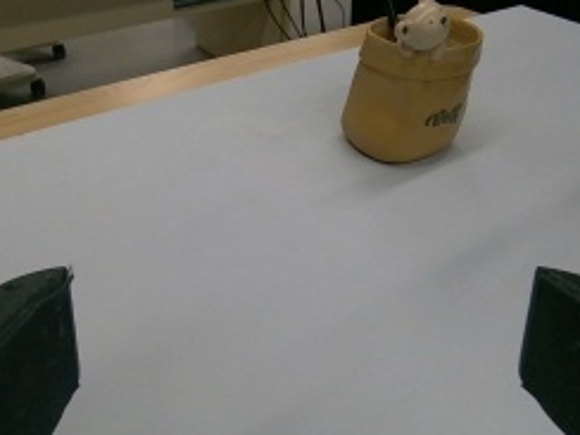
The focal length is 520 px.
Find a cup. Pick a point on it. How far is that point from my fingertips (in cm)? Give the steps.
Where the fingertips would meet: at (292, 290), depth ≈ 11.2 cm
Cup: at (412, 98), depth ≈ 32.1 cm
Forward = object depth - fingertip depth = 32.1 - 11.2 = 20.9 cm
Right of the fingertips ≈ 9.5 cm
Down from the fingertips ≈ -10.8 cm
Distance = √(forward² + right² + down²) = √(20.9² + 9.5² + (-10.8)²) = 25.4 cm
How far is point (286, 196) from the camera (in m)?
0.326
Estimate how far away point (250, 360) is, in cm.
23.2
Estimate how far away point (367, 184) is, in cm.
33.7
